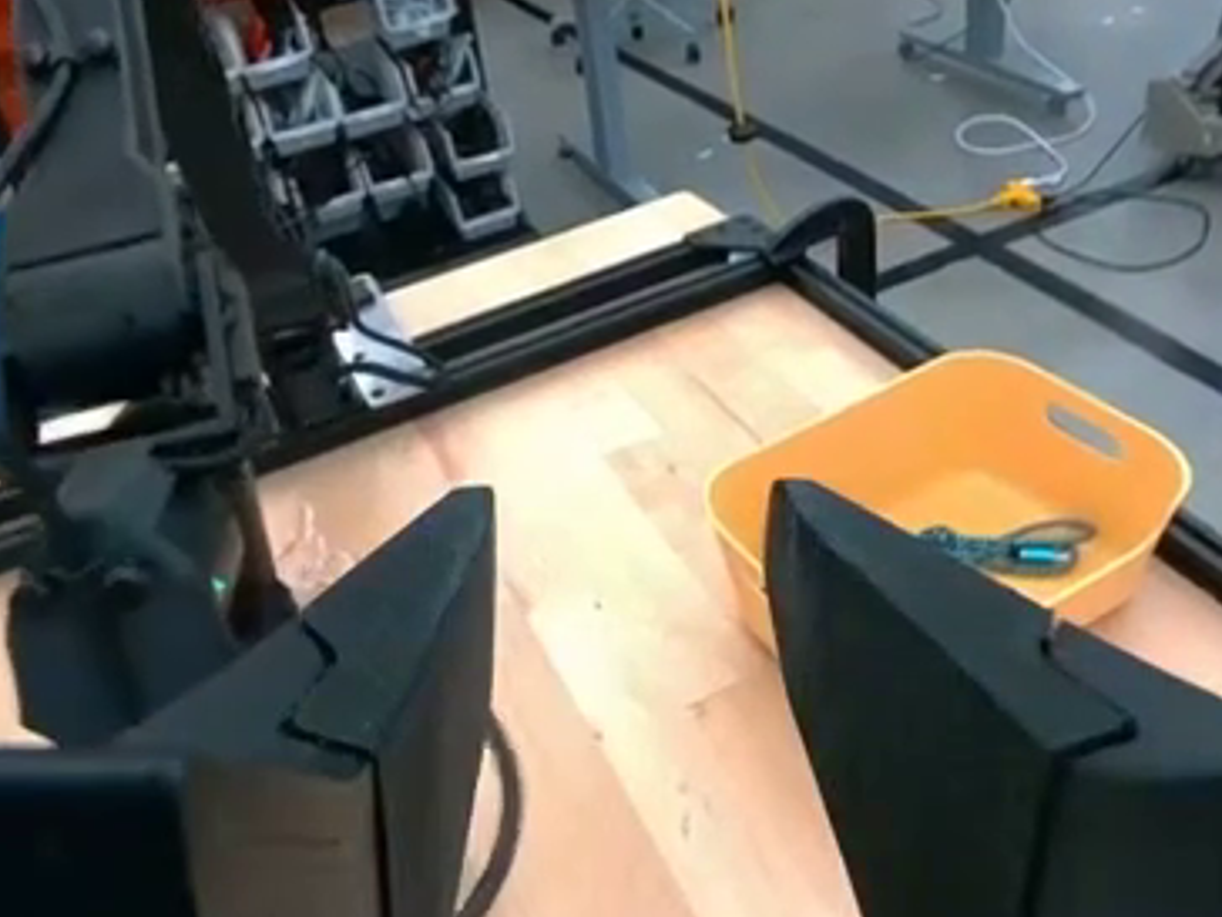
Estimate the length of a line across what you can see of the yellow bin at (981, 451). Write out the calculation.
Physical size: about 22.2 cm
Opposite edges: (710, 511), (1188, 475)
Size in the image = sqrt((1188 - 710)^2 + (511 - 475)^2) = 479 px
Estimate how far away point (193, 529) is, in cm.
31.6
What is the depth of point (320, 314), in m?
0.720
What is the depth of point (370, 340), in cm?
81.0
